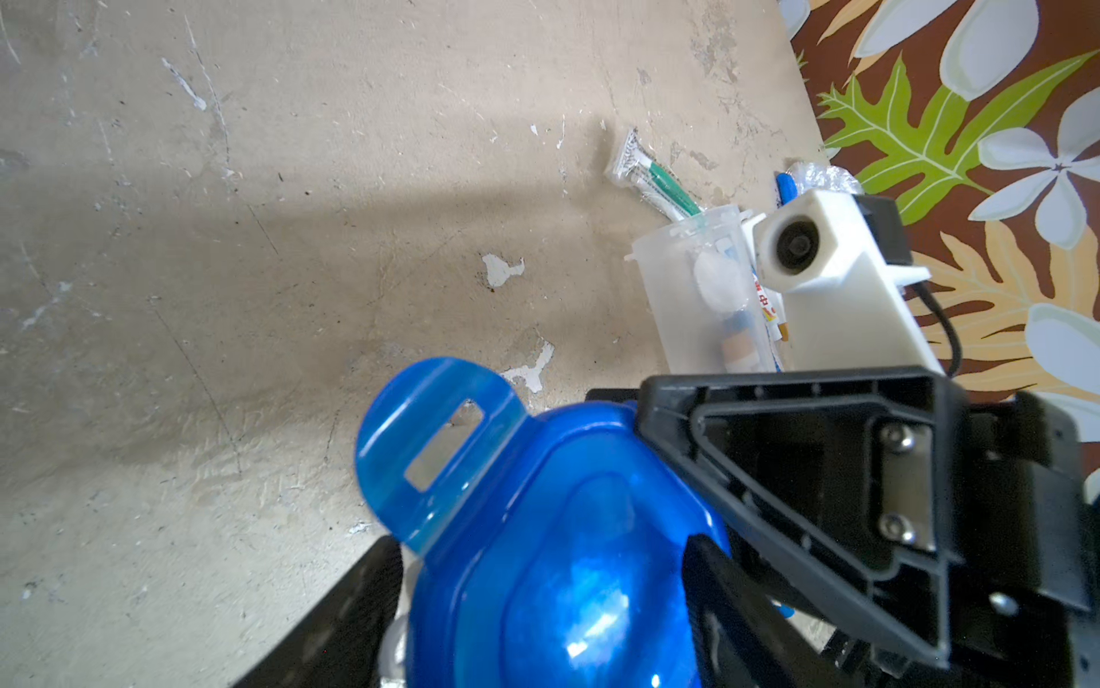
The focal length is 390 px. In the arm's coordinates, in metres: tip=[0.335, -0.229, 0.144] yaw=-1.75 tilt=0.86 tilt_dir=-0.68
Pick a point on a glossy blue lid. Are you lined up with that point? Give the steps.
Glossy blue lid: pixel (547, 528)
Where the gripper would land if lowered vertically: (547, 558)
Gap right in the image ~ -0.003 m
Gap up in the image ~ 0.008 m
Image right, in the arm's axes = (cos(yaw), sin(yaw)) = (cos(-1.75), sin(-1.75)) = (-0.178, -0.984)
Image up, in the arm's axes = (-sin(yaw), cos(yaw)) = (0.984, -0.178)
Move = gap right * image right + gap up * image up = -0.003 * (-0.178, -0.984) + 0.008 * (0.984, -0.178) = (0.008, 0.002) m
Target = tip + move = (0.335, -0.229) + (0.008, 0.002) = (0.343, -0.227) m
Distance to move = sqrt(0.008**2 + 0.002**2) = 0.008 m
Lined up (within 0.02 m)? 0.008 < 0.02, so yes
